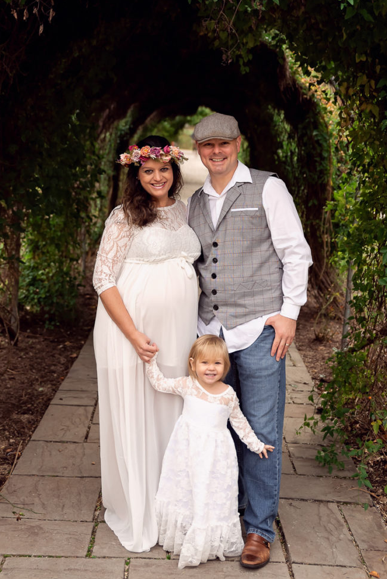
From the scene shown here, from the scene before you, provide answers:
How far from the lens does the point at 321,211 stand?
252 inches

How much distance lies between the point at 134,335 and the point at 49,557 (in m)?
1.02

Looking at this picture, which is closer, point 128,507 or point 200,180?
point 128,507

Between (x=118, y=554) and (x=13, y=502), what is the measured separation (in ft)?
2.34

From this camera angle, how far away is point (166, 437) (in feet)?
9.47

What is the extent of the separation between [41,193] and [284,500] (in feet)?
10.6

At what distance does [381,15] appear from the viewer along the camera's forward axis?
2.62 metres

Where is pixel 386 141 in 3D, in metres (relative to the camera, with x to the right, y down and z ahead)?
(0.93, -0.72, 2.98)

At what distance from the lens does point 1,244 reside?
581cm

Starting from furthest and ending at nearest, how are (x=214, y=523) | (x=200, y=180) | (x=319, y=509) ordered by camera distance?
(x=200, y=180) > (x=319, y=509) > (x=214, y=523)

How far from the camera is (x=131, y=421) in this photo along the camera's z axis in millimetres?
2801

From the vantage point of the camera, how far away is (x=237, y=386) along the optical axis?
2.94 meters

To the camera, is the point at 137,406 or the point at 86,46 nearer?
the point at 137,406

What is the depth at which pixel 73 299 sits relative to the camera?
6414 mm

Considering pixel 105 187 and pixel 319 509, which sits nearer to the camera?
pixel 319 509

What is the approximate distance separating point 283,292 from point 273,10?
55.8 inches

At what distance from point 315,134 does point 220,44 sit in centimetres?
284

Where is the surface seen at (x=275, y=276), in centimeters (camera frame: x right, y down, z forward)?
(36, -6, 269)

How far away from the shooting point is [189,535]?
2.62 m

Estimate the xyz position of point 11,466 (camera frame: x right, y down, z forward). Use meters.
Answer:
(-1.05, 1.03, 3.54)

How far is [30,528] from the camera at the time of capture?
9.39ft

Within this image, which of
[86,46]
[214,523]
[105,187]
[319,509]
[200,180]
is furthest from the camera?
[200,180]

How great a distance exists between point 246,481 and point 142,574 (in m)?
0.61
